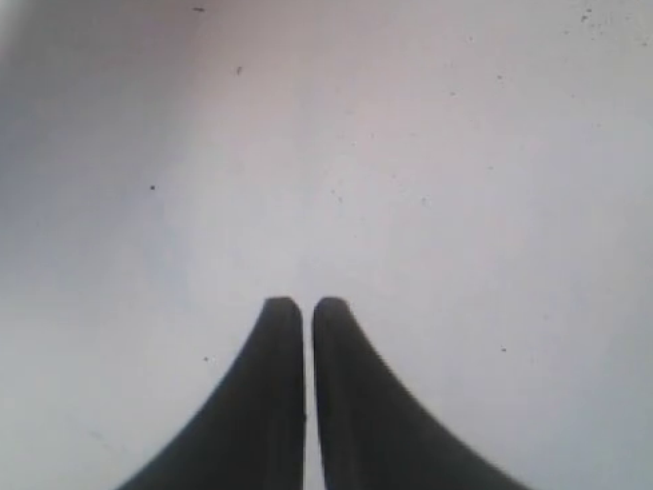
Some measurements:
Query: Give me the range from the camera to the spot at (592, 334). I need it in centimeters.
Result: 22.3 centimeters
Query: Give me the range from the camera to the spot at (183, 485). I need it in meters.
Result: 0.068 meters
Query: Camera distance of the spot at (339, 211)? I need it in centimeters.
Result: 24.6 centimeters
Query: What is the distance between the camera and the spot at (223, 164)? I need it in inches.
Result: 10.1 inches
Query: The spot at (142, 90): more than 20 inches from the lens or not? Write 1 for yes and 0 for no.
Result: 0
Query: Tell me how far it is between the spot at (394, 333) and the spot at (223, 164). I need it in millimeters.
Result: 93 millimeters
